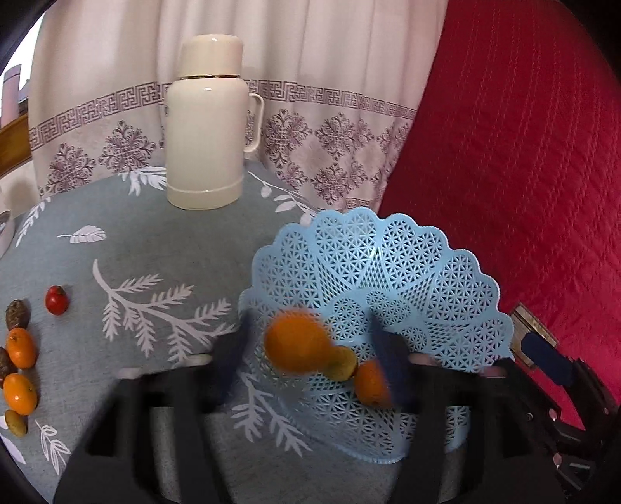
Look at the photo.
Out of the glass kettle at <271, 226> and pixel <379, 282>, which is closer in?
Not visible
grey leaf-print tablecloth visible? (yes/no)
Yes
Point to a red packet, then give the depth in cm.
Not found
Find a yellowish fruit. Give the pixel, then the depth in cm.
<344, 366>, 14.4 centimeters
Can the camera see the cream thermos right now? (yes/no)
Yes
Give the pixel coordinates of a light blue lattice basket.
<392, 268>
